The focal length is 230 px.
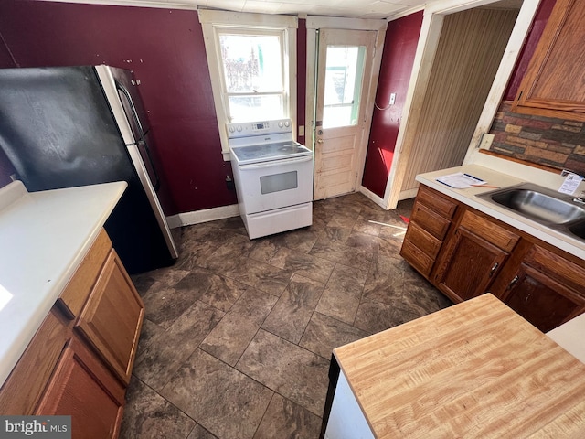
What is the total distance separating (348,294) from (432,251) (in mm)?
709

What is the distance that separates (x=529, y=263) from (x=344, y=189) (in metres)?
2.28

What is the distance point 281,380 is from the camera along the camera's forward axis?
4.26 feet

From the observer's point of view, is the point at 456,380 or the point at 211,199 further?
the point at 211,199

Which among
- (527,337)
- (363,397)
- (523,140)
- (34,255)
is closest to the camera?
(363,397)

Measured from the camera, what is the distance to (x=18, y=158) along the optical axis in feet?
4.53

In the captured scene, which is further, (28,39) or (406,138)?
(406,138)

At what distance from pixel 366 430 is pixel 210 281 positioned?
64.9 inches

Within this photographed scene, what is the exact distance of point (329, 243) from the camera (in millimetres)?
2373

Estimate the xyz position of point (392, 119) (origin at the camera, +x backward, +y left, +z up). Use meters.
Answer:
(-2.58, -1.12, 1.12)

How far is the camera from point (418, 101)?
2287 millimetres

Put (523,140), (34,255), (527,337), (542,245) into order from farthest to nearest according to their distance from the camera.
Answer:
1. (523,140)
2. (542,245)
3. (34,255)
4. (527,337)

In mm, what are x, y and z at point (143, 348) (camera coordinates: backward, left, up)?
(-1451, 944, -817)

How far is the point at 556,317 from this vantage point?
3.63ft

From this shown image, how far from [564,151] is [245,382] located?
232 cm

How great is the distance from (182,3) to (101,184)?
5.04 ft

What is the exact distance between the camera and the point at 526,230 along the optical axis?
113 centimetres

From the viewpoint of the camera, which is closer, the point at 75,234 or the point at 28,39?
the point at 75,234

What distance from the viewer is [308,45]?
2.28 m

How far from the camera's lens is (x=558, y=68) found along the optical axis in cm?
115

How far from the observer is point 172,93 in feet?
6.86

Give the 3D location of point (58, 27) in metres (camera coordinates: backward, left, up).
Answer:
(-1.66, 1.69, 1.38)

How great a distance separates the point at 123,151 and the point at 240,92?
1.30 m
